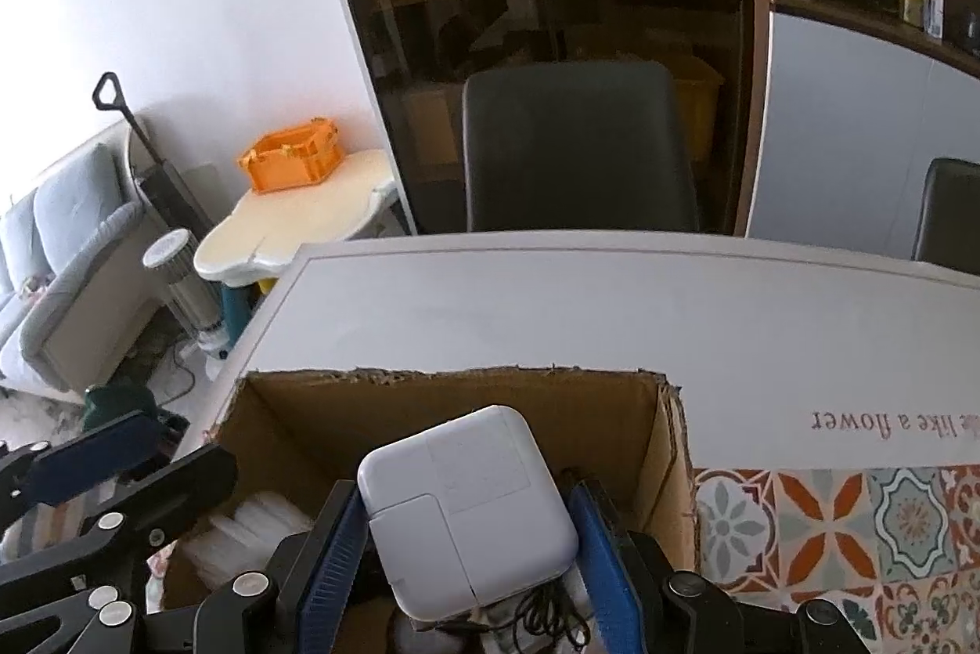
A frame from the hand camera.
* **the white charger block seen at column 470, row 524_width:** 43 millimeters
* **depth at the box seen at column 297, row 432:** 294 millimeters
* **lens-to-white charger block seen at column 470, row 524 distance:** 104 millimeters
